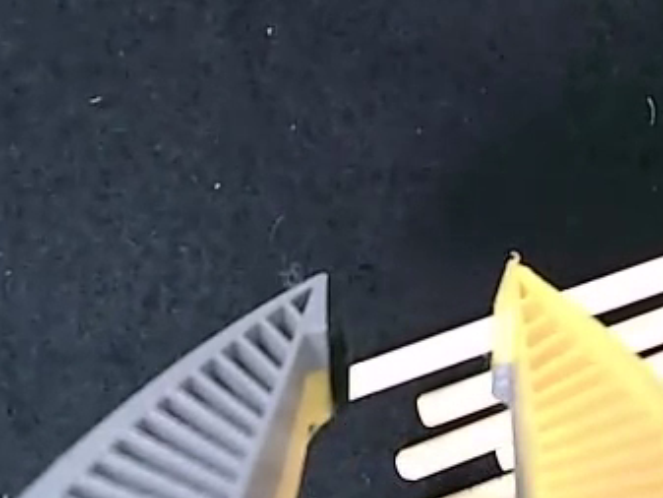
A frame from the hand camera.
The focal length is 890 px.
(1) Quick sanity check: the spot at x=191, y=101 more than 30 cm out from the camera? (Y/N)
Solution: N.
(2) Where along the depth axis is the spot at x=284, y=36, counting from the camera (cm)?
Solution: 15
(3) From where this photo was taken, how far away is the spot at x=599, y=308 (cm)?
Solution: 15
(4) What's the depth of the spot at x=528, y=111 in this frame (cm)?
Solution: 15
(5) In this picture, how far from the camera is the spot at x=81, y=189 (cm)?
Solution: 16
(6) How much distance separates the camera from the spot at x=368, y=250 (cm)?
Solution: 15
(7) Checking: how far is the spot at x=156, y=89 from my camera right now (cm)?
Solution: 15
